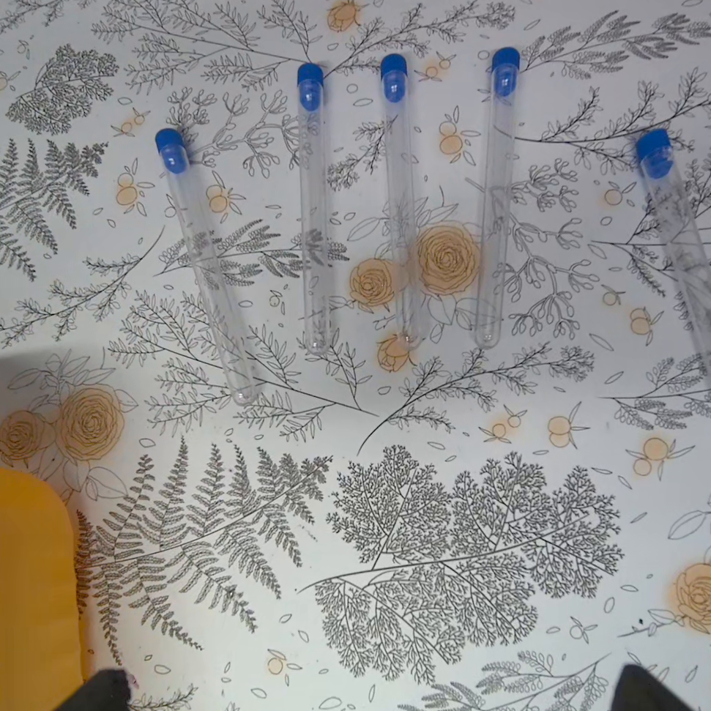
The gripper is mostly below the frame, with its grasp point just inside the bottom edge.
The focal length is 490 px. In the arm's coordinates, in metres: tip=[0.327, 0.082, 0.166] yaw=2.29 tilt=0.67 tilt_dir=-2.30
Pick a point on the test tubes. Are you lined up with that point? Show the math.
Test tubes: pixel (402, 207)
Spot straight below the gripper: (395, 590)
Offset right in the picture ≈ 0.005 m
Offset up in the picture ≈ 0.192 m
Picture right, in the arm's axes = (cos(yaw), sin(yaw)) = (cos(2.29), sin(2.29)) = (-0.659, 0.752)
Picture up, in the arm's axes = (-sin(yaw), cos(yaw)) = (-0.752, -0.659)
Move = offset right · picture right + offset up · picture up = 0.005 · (-0.659, 0.752) + 0.192 · (-0.752, -0.659) = (-0.148, -0.123) m
New position = tip + move = (0.327, 0.082) + (-0.148, -0.123) = (0.179, -0.041) m
Distance to move = √((-0.148)² + (-0.123)²) = 0.192 m
Lined up (within 0.02 m)? 0.192 ≥ 0.02, so no
